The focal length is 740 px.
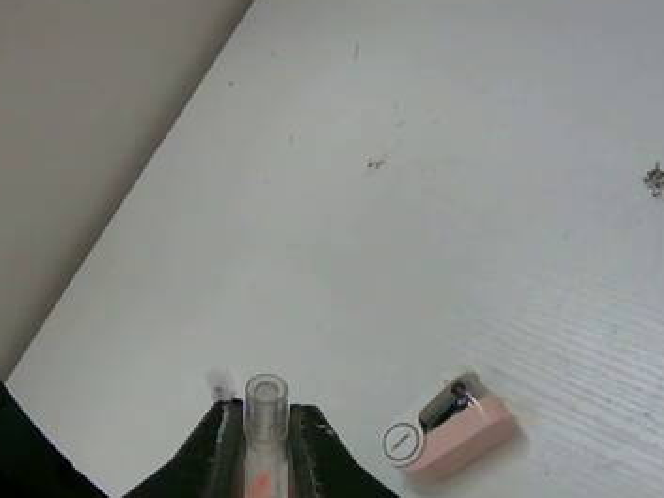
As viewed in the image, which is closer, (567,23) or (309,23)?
(567,23)

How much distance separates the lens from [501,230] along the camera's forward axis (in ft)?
1.509

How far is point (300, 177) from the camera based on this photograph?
594 millimetres

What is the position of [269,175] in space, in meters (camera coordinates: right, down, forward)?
(-0.052, -0.060, 0.616)

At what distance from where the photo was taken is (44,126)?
0.678m

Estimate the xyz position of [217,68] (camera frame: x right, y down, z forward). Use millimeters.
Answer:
(-117, -181, 760)

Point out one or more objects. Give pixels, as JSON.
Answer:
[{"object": "small clear tube", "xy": [268, 401]}]

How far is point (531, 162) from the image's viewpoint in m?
0.475

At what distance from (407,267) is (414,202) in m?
0.051

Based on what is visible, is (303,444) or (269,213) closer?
(303,444)

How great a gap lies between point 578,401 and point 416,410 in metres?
0.080

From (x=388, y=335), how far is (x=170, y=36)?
1.436ft

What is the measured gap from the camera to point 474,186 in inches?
19.29

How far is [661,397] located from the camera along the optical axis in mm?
357

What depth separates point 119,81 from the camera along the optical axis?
2.363ft

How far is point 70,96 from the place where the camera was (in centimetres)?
69.0

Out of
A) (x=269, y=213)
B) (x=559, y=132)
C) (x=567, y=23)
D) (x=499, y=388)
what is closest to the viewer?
(x=499, y=388)

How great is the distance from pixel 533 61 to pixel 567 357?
0.220 m
